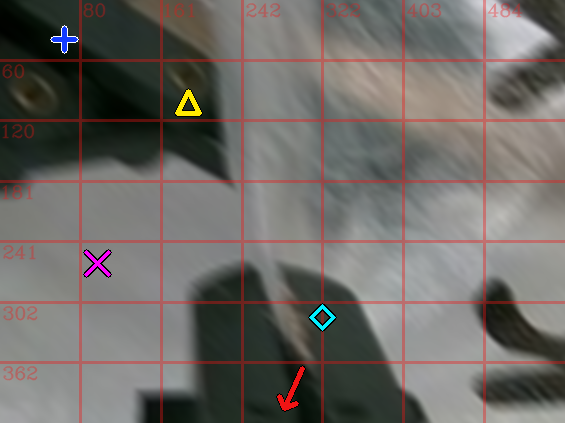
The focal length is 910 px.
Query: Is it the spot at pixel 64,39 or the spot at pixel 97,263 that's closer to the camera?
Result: the spot at pixel 64,39
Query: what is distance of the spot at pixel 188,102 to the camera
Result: 12 cm
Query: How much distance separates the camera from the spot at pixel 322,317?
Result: 9 cm
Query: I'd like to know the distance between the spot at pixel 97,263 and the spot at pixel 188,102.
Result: 8 cm
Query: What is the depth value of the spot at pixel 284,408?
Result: 8 cm
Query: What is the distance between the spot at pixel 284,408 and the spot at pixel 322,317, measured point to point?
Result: 2 cm
